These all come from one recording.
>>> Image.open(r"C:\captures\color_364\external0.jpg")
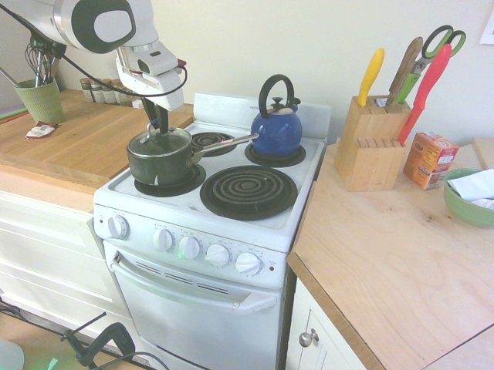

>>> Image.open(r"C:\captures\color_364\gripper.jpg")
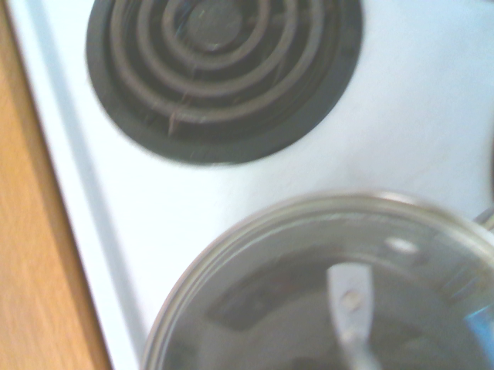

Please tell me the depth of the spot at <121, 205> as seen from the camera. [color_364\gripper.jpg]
It's roughly 30.5 cm from the lens.

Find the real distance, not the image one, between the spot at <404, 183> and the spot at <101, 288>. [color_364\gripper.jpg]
approx 19.9 cm

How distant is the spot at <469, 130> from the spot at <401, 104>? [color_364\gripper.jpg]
About 4.3 cm apart.

